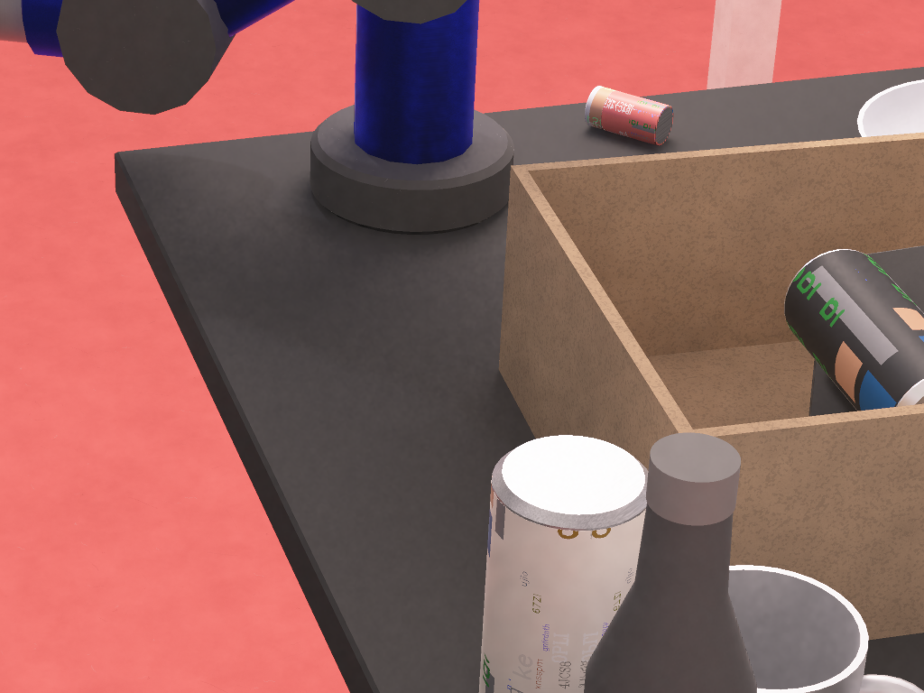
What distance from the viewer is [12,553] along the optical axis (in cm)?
245.9

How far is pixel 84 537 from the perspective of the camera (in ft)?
8.165

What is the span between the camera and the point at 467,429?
1.250m

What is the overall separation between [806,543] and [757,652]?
0.287ft

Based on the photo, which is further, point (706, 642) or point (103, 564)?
point (103, 564)

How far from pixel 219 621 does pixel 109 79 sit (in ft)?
3.489

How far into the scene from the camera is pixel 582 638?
3.277 ft

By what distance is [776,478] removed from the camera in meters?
1.051

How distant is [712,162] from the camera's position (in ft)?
4.147

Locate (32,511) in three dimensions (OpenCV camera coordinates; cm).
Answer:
(-44.1, 16.9, 252.4)

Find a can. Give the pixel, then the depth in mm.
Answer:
(557, 559), 979 mm

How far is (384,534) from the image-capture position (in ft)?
3.829

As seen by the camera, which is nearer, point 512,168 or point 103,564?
point 512,168

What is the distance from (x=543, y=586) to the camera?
0.987 meters

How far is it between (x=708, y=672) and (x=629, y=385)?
27.5 cm

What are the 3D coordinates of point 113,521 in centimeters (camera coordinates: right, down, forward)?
(-35.6, 17.8, 251.5)

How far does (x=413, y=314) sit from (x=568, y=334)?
0.631ft

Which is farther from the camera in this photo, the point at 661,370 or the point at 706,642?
the point at 661,370
